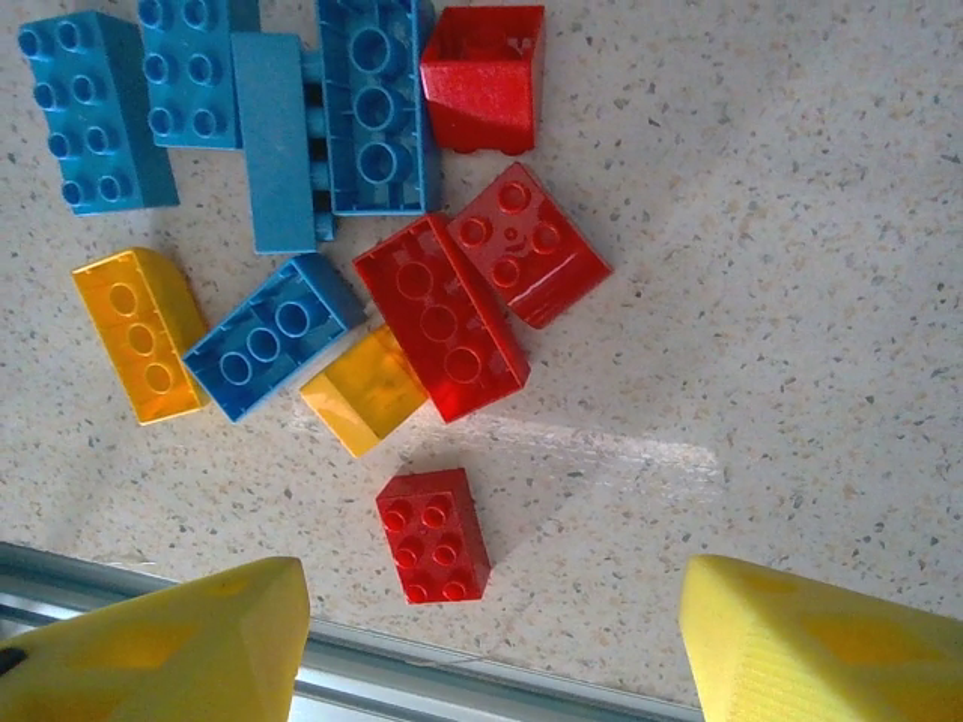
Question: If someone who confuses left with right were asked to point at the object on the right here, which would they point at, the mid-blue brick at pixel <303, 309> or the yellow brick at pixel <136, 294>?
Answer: the yellow brick

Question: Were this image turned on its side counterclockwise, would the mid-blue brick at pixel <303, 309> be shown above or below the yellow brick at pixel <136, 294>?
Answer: above

